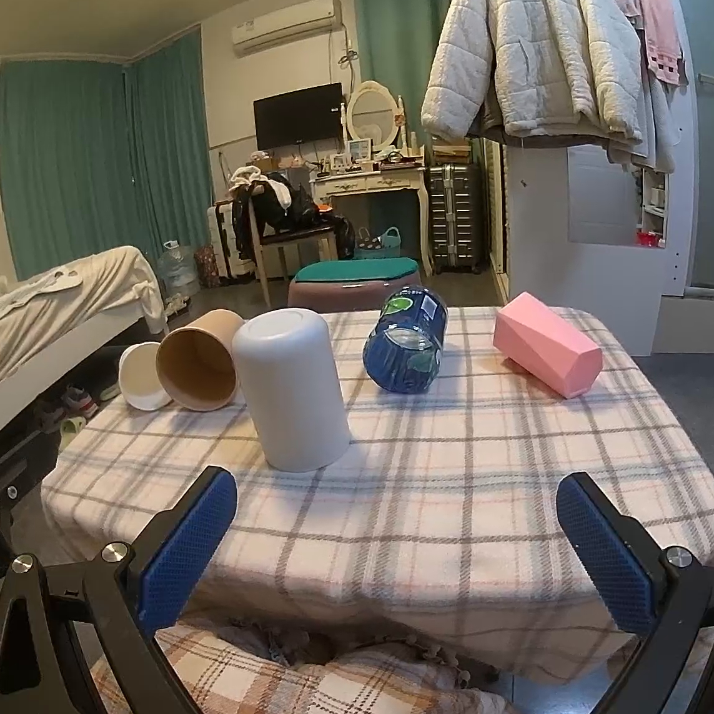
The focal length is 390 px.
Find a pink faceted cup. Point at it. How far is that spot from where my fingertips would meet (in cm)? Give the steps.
Where the fingertips would meet: pixel (401, 465), depth ≈ 12.9 cm
Pink faceted cup: pixel (549, 353), depth ≈ 30.5 cm
Forward = object depth − fingertip depth = 30.5 − 12.9 = 17.6 cm
Right of the fingertips ≈ 12.5 cm
Down from the fingertips ≈ -4.1 cm
Straight-line distance = √(forward² + right² + down²) = √(17.6² + 12.5² + (-4.1)²) = 22.0 cm
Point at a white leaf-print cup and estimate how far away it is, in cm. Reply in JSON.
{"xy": [143, 375], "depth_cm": 33.4}
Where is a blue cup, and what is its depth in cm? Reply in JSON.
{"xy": [408, 347], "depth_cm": 31.9}
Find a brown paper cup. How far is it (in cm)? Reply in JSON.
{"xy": [199, 357], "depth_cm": 38.8}
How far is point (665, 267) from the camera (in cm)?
114.3
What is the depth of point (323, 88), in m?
2.274
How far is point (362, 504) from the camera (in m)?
0.232
